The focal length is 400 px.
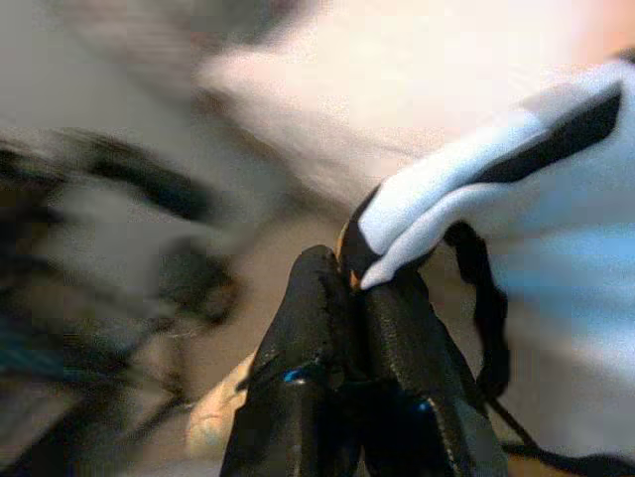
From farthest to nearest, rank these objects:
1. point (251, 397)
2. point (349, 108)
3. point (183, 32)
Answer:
1. point (183, 32)
2. point (349, 108)
3. point (251, 397)

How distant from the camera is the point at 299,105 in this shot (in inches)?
24.14

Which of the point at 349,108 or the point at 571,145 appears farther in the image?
the point at 349,108

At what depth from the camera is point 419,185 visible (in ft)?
0.234

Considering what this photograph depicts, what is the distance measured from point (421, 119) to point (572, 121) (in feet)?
1.037

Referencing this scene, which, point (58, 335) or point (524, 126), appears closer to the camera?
point (524, 126)

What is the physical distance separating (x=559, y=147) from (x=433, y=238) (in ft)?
0.087

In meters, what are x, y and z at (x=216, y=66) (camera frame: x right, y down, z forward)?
(-0.228, -0.383, 0.907)

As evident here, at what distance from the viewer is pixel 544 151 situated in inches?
2.72

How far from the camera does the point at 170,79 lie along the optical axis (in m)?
1.014

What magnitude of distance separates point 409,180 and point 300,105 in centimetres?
57.0

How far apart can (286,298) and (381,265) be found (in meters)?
0.018

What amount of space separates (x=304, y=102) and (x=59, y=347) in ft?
2.724

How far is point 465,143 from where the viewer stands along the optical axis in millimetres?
73

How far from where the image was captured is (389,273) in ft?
0.237

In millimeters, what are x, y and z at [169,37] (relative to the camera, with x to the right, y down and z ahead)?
(-348, -465, 942)

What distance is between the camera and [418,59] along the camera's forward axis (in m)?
0.419

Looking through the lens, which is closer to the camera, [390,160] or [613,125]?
[613,125]

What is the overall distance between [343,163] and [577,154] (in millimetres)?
420

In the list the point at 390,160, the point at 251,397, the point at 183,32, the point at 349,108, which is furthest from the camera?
the point at 183,32

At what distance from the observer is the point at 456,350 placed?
0.067 meters

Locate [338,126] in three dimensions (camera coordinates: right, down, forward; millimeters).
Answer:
(25, -133, 490)

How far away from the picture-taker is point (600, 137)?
0.235ft
